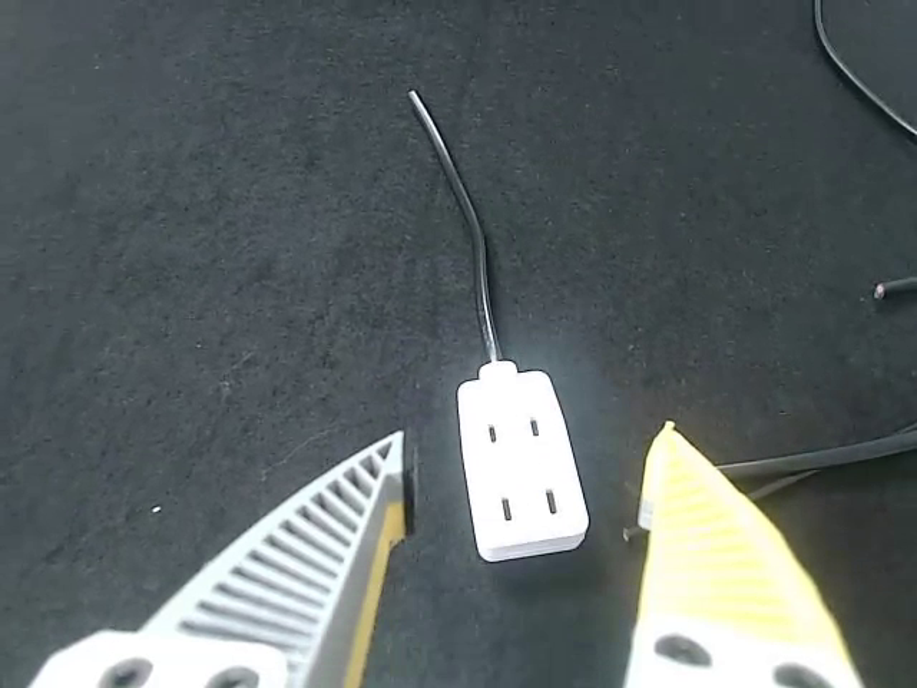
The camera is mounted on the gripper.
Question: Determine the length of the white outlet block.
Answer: 2.2 inches

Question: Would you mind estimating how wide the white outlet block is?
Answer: 1.1 inches

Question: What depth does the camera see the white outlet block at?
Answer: 6.6 inches

